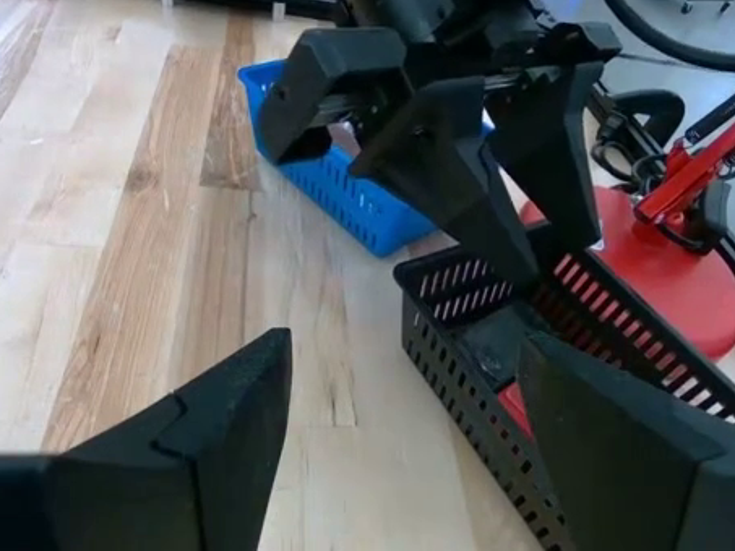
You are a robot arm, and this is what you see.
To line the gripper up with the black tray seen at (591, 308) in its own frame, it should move 112 millimeters to the right and 64 millimeters down.
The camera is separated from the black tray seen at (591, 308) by 275 millimeters.
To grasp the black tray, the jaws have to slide right.
